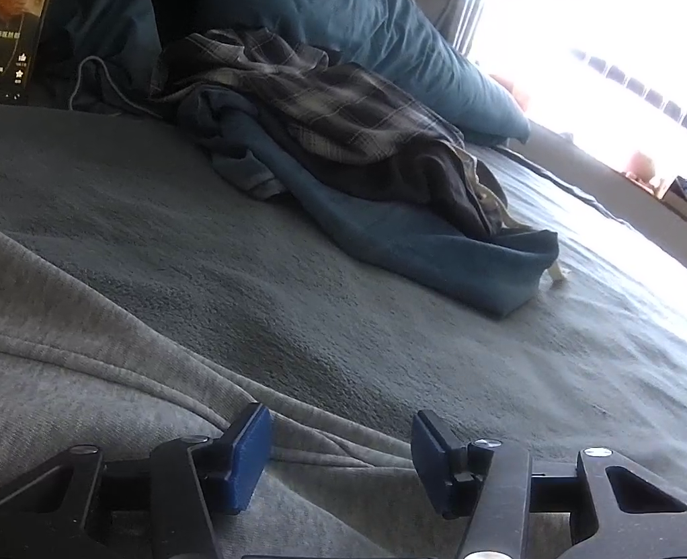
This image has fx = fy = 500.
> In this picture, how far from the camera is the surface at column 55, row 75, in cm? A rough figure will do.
36 cm
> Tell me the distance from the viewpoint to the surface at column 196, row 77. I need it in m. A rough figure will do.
0.38 m
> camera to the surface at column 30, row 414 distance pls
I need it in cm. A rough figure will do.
10 cm
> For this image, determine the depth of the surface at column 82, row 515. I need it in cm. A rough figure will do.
7 cm
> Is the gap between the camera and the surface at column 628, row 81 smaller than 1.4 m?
No
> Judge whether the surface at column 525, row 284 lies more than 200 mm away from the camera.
Yes
